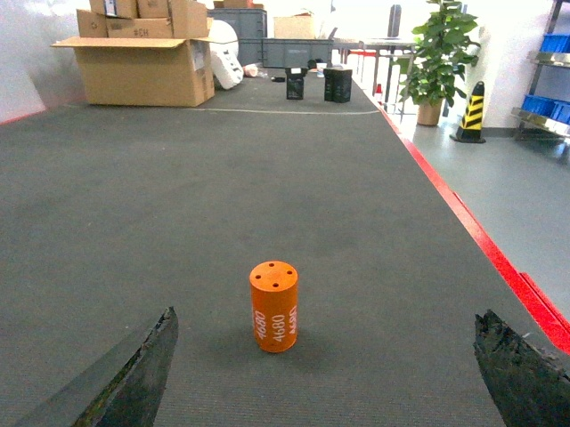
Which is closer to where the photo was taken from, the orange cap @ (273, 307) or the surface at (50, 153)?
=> The orange cap @ (273, 307).
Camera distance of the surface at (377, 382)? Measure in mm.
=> ~317 millimetres.
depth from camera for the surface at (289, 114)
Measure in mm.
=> ~1311 millimetres.
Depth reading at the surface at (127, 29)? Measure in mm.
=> ~1330 millimetres.
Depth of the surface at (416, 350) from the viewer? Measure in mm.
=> ~350 millimetres.
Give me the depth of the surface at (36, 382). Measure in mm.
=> ~313 millimetres.
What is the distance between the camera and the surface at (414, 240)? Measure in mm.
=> ~535 millimetres.
